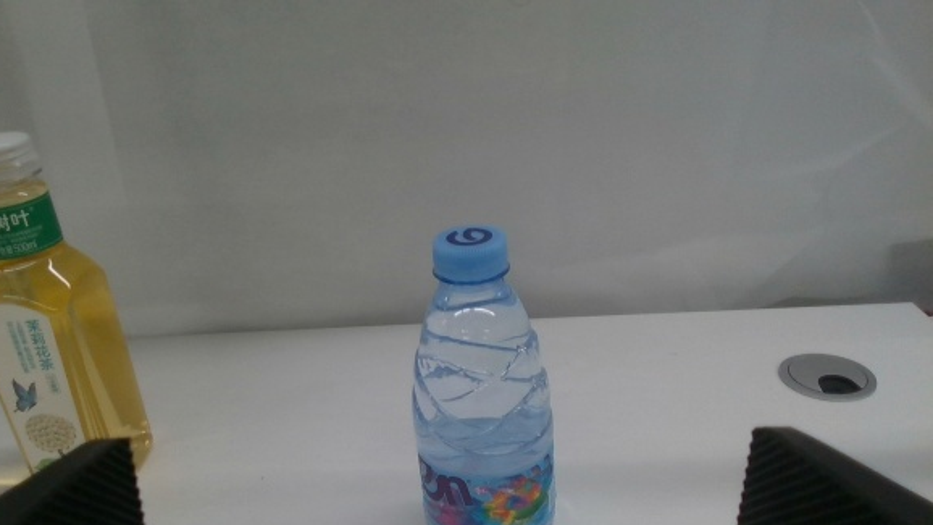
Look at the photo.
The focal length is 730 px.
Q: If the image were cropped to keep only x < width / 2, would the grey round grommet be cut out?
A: yes
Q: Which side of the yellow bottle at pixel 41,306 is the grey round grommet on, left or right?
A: right
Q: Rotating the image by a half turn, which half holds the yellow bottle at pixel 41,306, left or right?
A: right
